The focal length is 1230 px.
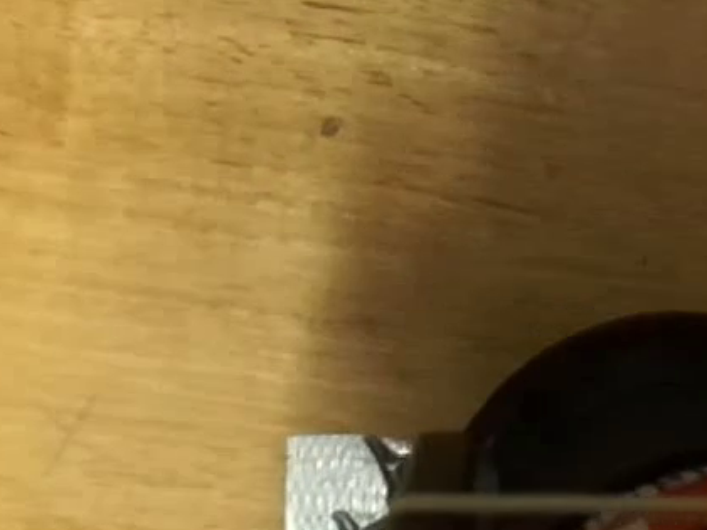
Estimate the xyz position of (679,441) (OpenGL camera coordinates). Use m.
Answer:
(0.054, -0.030, -0.201)

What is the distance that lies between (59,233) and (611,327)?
114 millimetres

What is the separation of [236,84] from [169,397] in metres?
0.066

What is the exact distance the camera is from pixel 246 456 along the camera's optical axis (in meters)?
0.266

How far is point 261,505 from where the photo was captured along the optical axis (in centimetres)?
26.7

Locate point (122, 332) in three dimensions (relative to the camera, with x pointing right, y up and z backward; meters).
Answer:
(-0.046, -0.014, -0.266)

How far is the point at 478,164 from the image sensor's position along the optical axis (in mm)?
253

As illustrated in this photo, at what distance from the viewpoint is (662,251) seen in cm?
25.0

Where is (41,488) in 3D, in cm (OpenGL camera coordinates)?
(-6.4, -4.7, -27.2)

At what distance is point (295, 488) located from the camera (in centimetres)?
26.5

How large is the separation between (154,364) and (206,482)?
0.027 metres

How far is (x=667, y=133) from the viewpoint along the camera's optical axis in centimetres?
24.7

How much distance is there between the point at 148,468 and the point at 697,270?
0.122m

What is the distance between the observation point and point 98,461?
0.270 metres

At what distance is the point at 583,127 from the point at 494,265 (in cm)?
3.4

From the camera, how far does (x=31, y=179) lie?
264 millimetres

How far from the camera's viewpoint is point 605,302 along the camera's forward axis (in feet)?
0.830

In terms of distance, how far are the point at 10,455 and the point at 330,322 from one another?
72 mm
